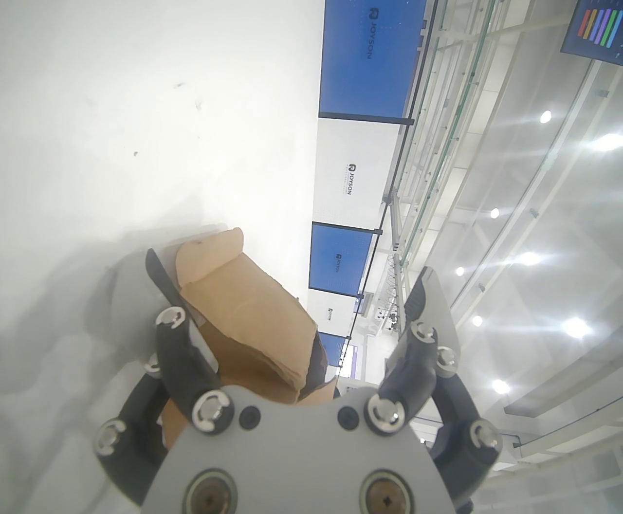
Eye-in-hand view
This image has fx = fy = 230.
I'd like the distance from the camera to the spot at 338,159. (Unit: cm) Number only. 297.1
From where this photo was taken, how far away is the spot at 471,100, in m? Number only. 3.848
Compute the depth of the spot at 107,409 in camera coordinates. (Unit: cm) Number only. 9.8
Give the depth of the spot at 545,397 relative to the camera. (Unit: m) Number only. 3.954
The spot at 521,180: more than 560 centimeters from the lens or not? Nope
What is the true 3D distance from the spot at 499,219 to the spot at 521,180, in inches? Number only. 29.2
